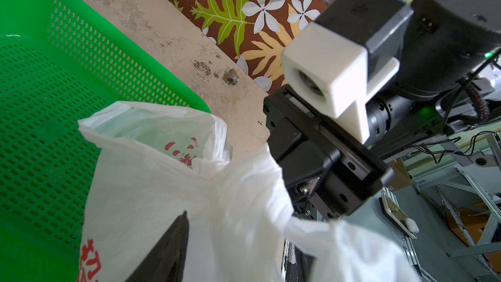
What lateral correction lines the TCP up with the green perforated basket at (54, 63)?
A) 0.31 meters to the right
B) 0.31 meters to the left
B) 0.31 meters to the left
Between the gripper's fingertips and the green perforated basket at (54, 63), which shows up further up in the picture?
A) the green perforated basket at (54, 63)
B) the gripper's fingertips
A) the green perforated basket at (54, 63)
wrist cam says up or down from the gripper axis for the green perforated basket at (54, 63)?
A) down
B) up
B) up
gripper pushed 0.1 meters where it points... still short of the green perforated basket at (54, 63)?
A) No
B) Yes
B) Yes
